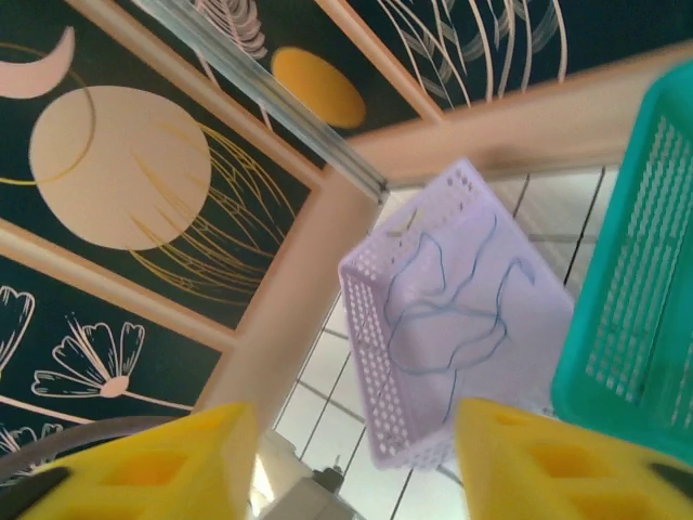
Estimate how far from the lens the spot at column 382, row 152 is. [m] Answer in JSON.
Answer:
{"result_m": 0.806}
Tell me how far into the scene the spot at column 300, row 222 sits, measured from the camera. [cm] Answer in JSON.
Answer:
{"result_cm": 83.3}
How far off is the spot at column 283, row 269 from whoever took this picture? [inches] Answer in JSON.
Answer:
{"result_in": 32.1}
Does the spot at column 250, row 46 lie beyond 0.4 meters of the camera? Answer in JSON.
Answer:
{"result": true}
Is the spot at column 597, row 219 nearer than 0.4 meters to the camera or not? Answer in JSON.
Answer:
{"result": false}
